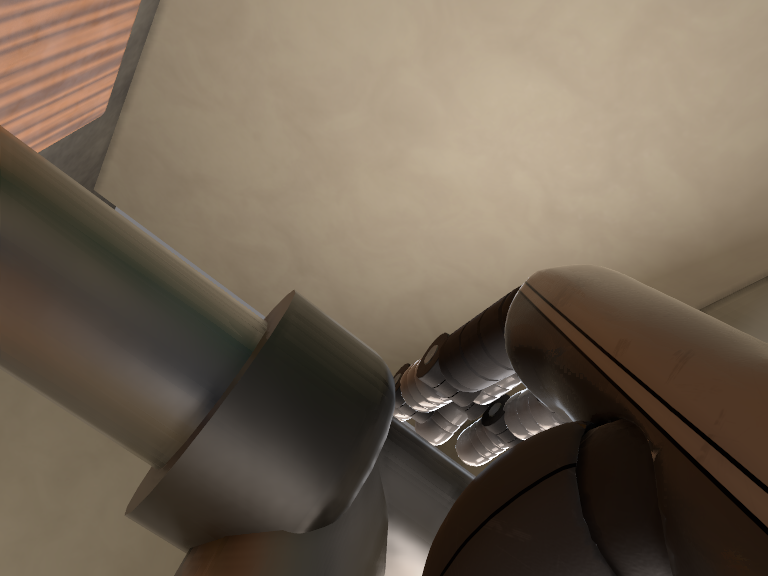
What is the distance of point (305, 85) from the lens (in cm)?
278.5

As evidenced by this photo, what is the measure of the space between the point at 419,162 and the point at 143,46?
5.243ft

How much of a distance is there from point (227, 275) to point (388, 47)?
80.07 inches

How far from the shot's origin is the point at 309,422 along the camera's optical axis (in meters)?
0.156

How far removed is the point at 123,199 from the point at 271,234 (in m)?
1.102

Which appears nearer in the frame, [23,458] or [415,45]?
[415,45]

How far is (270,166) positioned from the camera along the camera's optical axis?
124.90 inches

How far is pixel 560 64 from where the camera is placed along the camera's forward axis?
235.6cm

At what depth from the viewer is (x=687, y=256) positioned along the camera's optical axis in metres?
2.726

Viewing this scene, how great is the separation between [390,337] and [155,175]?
1850mm

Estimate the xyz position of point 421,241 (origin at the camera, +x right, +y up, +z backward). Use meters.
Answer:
(0.216, 0.268, -3.174)

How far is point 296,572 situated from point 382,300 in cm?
342.2

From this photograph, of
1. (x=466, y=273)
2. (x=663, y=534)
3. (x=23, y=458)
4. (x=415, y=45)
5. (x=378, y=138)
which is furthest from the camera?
(x=23, y=458)

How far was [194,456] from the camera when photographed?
0.482 feet

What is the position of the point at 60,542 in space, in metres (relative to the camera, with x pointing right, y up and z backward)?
(-1.985, -1.562, -3.377)

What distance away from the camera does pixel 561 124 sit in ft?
8.245

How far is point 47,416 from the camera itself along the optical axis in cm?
367.8

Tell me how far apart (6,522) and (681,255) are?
4.074m

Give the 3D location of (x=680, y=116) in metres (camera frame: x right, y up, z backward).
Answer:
(1.260, 0.729, -2.338)

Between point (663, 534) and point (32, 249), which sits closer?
point (663, 534)

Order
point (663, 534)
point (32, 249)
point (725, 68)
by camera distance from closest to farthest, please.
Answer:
point (663, 534) → point (32, 249) → point (725, 68)

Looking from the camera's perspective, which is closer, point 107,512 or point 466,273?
point 466,273

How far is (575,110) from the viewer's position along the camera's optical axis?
2.456 meters
